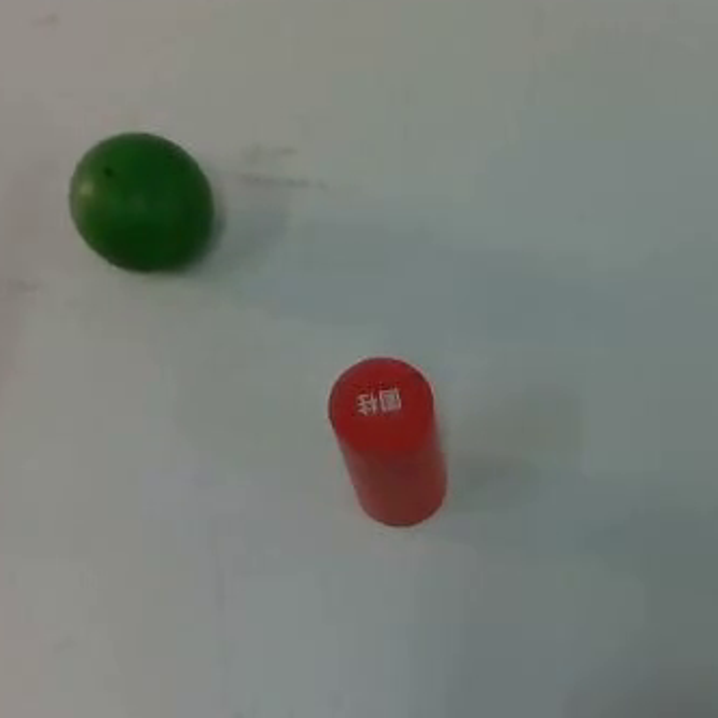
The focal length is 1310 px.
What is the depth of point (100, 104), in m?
0.475
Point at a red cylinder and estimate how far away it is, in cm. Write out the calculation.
Pixel: (380, 408)
Edge pixels: (345, 457), (437, 425)
Apparent size = sqrt((437 - 345)^2 + (457 - 425)^2) = 97 px
Actual size ≈ 2.7 cm
Distance = focal length * actual size / apparent size = 1310 * 2.7 / 97 = 36.5 cm
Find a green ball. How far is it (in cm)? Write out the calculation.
Pixel: (141, 203)
Edge pixels: (70, 202), (212, 202)
Apparent size = 212 - 70 = 142 px
Actual size ≈ 4.4 cm
Distance = focal length * actual size / apparent size = 1310 * 4.4 / 142 = 40.6 cm
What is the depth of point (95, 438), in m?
0.426
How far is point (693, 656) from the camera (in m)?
0.397
